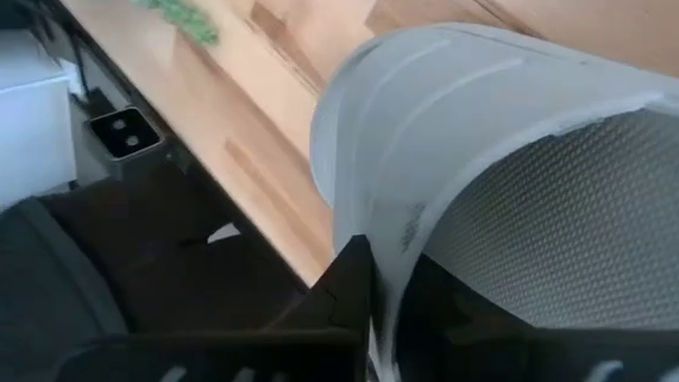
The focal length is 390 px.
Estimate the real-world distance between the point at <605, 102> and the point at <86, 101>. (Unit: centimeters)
Just about 36.9 cm.
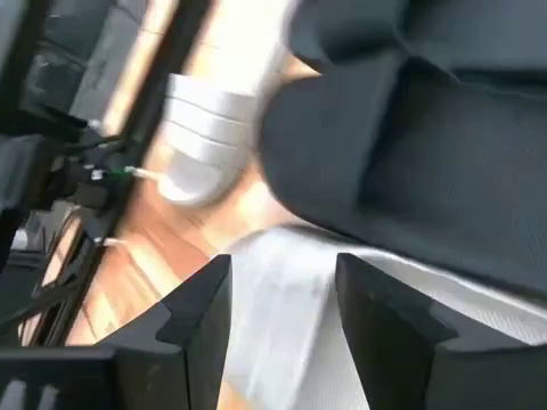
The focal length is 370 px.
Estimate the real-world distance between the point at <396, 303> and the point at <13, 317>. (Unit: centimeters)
Just about 56.0 cm.
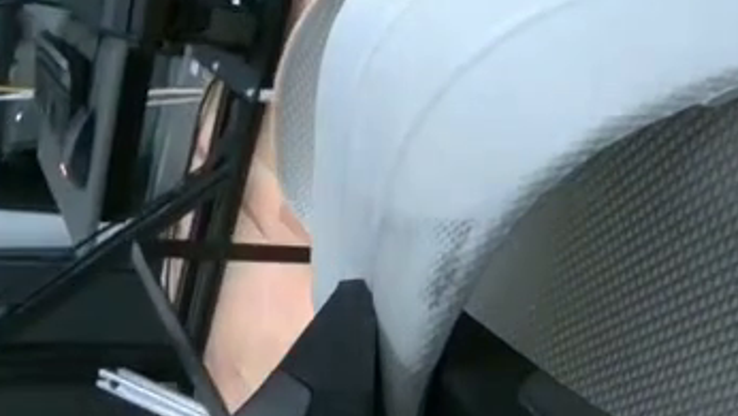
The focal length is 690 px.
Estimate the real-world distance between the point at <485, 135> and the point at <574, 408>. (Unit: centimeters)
Just about 3.0 cm.
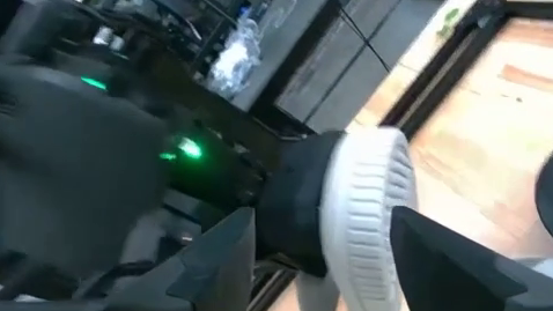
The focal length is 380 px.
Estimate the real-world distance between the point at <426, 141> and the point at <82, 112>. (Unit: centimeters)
Just about 52.2 cm.
